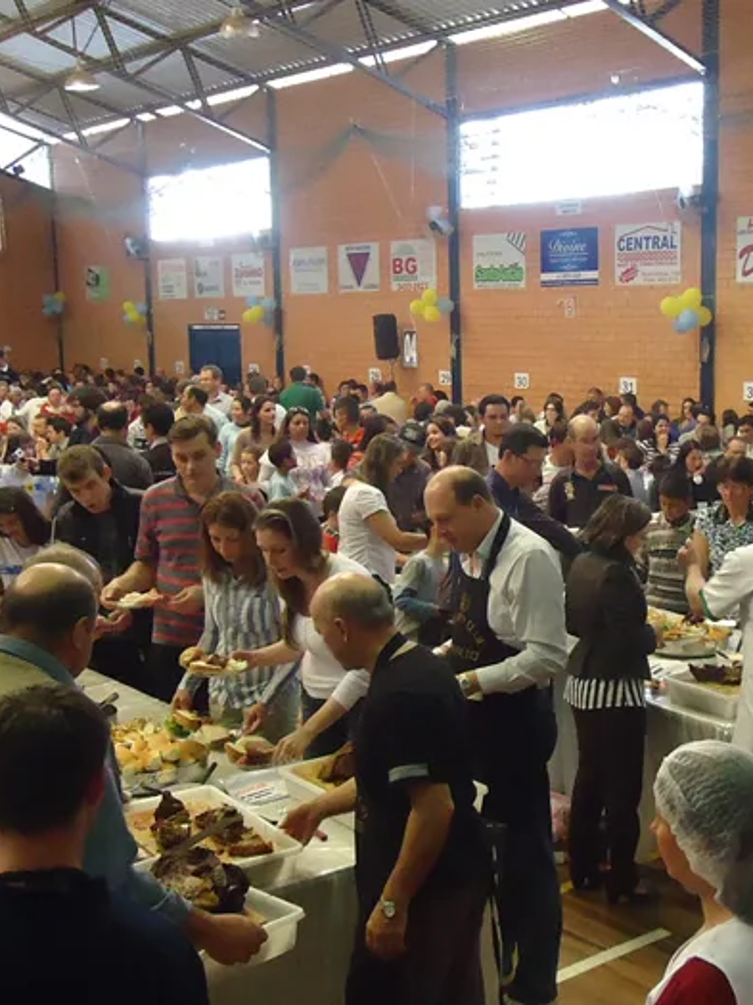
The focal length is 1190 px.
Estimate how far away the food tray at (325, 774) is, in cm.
327.3
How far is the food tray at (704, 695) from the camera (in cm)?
433.2
